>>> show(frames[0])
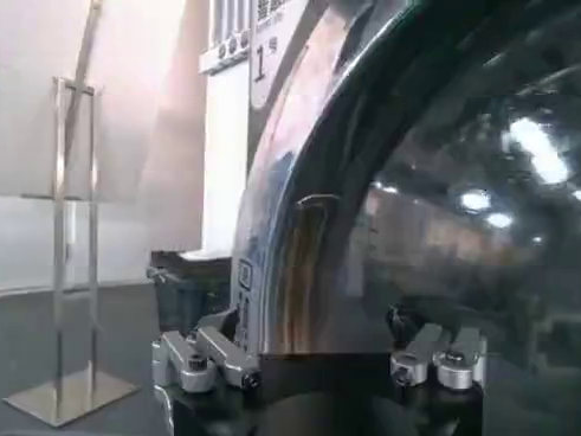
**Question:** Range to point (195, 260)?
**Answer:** 162cm

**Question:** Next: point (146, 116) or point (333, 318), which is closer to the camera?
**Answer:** Point (333, 318)

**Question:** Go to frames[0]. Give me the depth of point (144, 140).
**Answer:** 154cm

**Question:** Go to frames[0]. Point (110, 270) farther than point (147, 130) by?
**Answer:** 141cm

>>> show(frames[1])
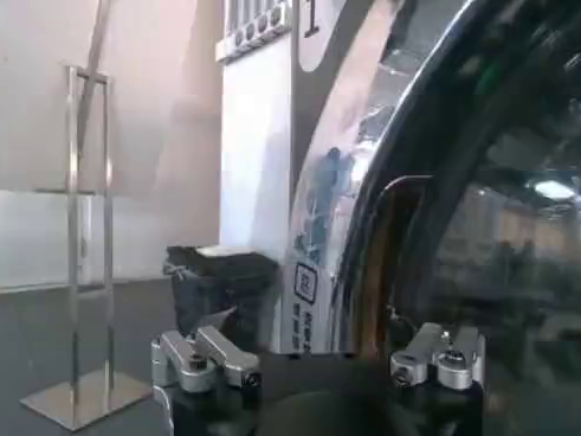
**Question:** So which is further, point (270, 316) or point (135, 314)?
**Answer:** Point (135, 314)

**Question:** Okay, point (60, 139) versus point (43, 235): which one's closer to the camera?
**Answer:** Point (60, 139)

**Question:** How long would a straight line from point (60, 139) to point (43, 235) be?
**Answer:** 180cm

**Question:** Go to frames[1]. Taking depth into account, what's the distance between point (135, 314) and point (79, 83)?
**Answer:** 141cm

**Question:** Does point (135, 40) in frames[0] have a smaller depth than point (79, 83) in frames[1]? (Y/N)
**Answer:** N

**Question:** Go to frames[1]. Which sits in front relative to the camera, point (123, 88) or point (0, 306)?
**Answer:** Point (123, 88)

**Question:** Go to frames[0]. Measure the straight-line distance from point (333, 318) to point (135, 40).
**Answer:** 137cm

